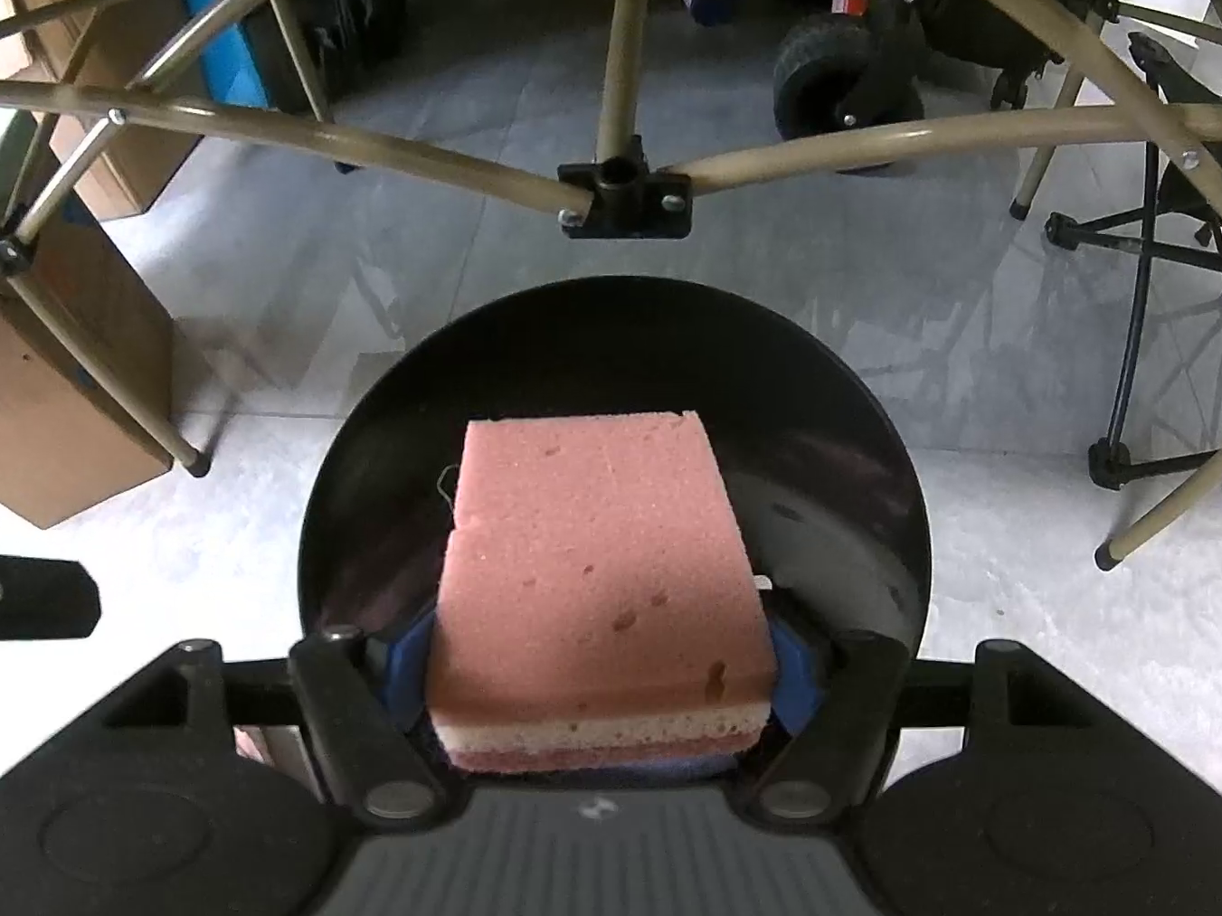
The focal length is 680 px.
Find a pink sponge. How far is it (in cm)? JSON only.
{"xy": [595, 570], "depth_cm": 13.3}
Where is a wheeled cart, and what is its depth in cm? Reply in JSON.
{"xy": [853, 72], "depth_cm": 57.8}
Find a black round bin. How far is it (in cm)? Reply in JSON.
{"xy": [853, 425], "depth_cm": 24.6}
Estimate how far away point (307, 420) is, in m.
0.578
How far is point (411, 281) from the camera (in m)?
0.649
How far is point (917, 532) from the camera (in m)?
0.210
